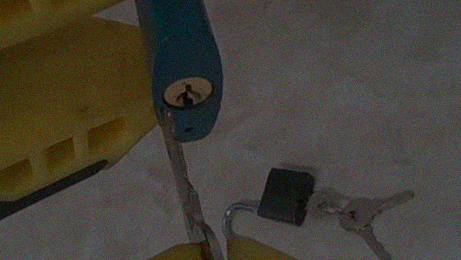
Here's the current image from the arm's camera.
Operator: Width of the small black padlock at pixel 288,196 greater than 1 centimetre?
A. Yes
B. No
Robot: A
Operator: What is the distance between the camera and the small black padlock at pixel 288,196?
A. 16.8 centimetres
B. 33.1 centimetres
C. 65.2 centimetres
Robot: B
